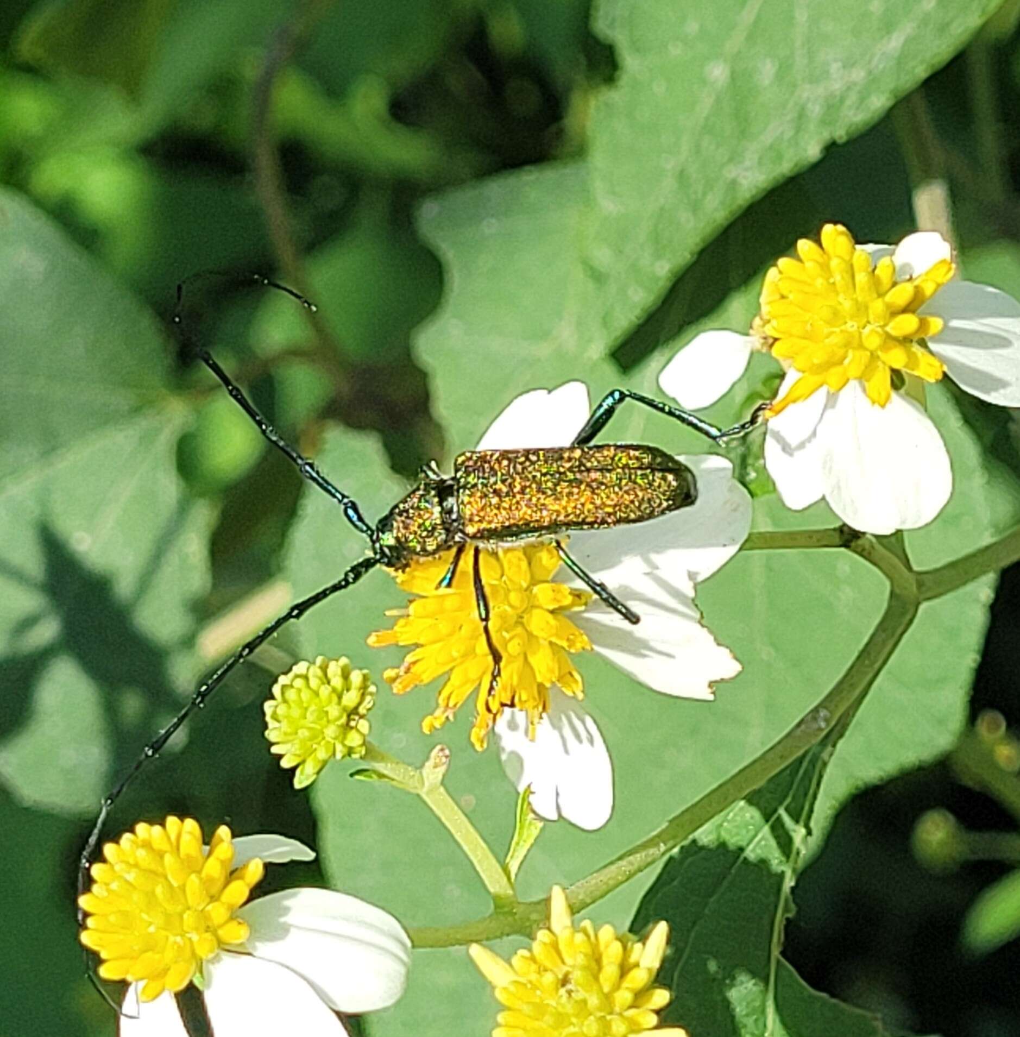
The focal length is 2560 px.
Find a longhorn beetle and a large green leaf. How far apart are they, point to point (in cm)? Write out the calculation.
Longhorn beetle: at (472, 519), depth ~ 13.6 cm
Large green leaf: at (749, 596), depth ~ 14.6 cm
Gap across the image ~ 1.6 cm
Depth gap = 14.6 - 13.6 = 1.0 cm
Total distance = sqrt(gap across the image**2 + depth gap**2) = sqrt(1.6**2 + 1.0**2) = 1.9 cm
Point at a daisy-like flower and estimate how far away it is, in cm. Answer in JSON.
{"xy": [568, 621], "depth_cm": 13.0}
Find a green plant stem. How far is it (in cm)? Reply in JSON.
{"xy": [713, 798], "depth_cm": 12.4}
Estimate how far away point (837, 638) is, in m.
0.144
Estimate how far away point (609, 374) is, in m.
0.155
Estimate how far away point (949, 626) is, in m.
0.143
